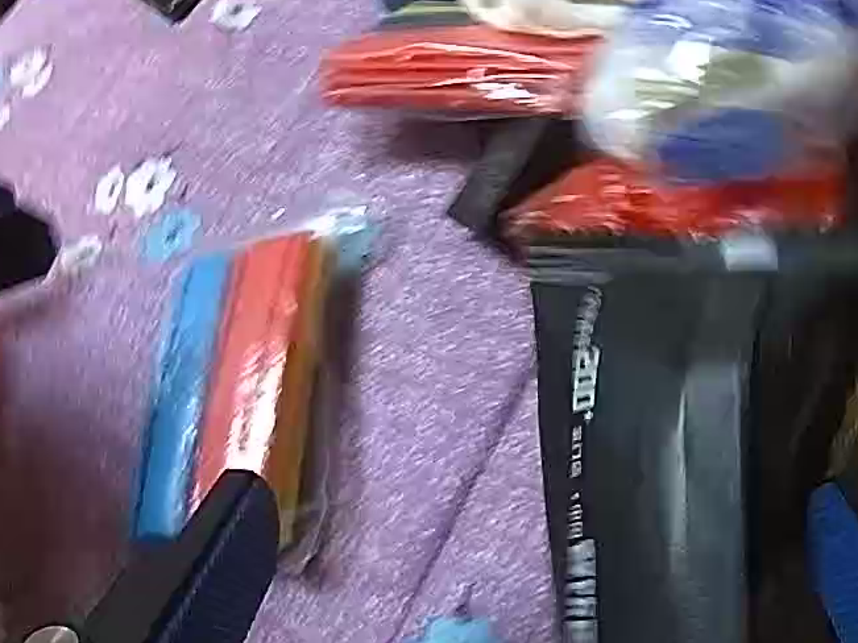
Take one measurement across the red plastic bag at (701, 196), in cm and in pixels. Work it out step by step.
True size ≈ 6.5 cm
Edge pixels: (523, 200), (843, 193)
Size in pixels = √((843 - 523)² + (200 - 193)²) = 320 px
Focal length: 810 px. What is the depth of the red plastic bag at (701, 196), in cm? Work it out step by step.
Distance = focal length × true size / size in pixels = 810 × 6.5 / 320 = 16.5 cm
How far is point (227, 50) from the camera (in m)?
0.290
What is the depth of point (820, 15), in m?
0.134
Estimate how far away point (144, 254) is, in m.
0.242
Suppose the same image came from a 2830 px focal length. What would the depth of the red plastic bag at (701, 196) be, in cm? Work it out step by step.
Distance = focal length × true size / size in pixels = 2830 × 6.5 / 320 = 57.5 cm
